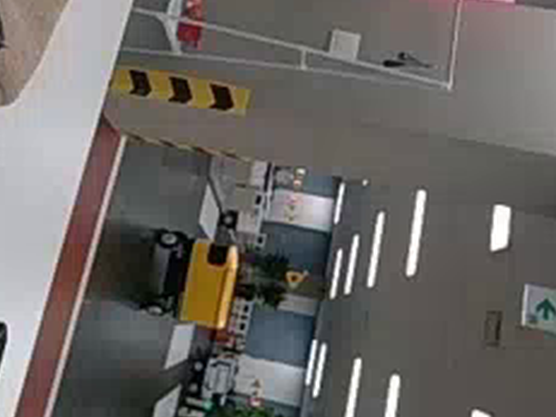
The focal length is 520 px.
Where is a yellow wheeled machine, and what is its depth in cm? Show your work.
Location: (193, 263)
Edges: (181, 319), (200, 239)
Span in pixels = √((200 - 181)² + (319 - 239)²) = 82 px
True span ≈ 69.8 cm
Distance from the camera = focal length · true span / span in pixels = 520 · 69.8 / 82 = 442.6 cm
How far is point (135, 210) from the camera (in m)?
3.793
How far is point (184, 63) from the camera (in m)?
2.334
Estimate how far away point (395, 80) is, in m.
2.122
